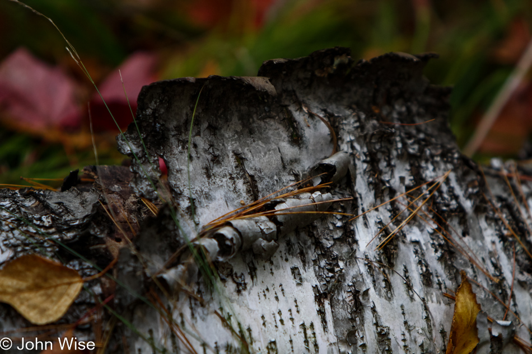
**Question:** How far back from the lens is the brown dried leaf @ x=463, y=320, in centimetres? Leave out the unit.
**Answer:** 21.4

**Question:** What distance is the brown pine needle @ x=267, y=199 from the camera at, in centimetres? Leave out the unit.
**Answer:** 22.1

